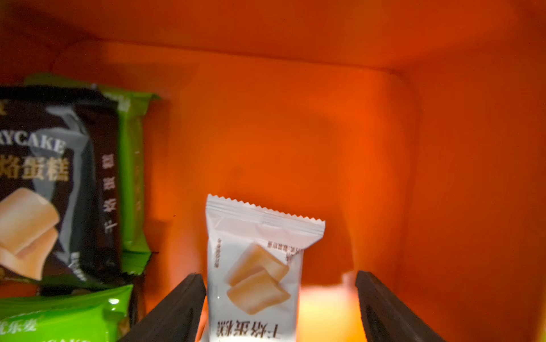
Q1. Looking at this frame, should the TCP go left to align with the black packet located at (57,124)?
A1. yes

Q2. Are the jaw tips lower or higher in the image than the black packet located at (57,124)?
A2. lower

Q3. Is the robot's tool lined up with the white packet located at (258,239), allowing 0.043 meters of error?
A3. yes

